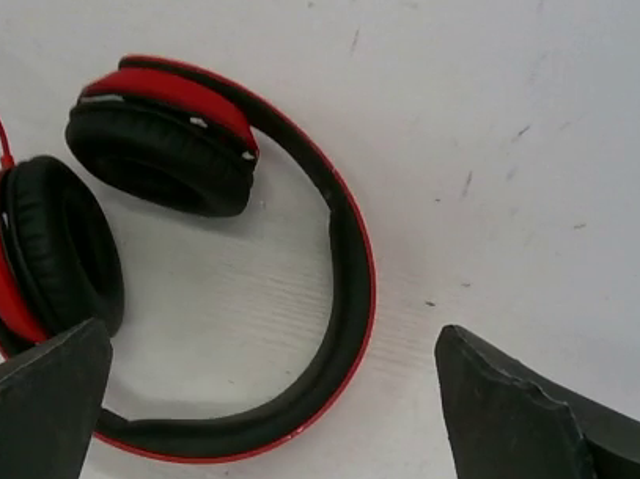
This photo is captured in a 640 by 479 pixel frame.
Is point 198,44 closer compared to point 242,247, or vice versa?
point 242,247

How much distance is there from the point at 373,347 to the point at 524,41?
20.4 cm

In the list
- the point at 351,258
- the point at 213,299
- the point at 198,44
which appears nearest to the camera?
the point at 351,258

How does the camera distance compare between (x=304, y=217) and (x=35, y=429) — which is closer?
(x=35, y=429)

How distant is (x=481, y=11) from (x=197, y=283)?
0.234 meters

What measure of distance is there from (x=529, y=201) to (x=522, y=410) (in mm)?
265

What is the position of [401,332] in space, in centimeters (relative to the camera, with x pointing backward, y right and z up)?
(-32.7, 4.3, -4.9)

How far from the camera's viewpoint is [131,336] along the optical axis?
1.056 ft

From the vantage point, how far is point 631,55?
37.4cm

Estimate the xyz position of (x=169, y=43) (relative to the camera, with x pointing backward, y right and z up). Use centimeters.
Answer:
(-36.7, -8.9, 11.6)

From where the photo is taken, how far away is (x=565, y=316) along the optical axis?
33.2 cm

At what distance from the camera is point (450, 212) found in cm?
34.5

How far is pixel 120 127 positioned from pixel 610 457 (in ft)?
0.789

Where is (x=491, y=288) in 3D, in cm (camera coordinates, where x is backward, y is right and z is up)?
(-33.5, 9.2, -2.7)

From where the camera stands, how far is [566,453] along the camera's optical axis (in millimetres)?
84

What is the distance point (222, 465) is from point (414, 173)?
0.618 ft

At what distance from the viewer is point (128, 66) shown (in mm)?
298

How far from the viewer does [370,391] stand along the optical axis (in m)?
0.318

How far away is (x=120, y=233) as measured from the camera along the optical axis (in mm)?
336

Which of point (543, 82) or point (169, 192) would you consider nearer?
point (169, 192)

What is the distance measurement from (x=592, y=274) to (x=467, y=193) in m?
0.080

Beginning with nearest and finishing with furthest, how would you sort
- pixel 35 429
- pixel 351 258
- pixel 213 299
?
pixel 35 429 < pixel 351 258 < pixel 213 299

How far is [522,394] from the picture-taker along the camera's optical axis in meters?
0.101
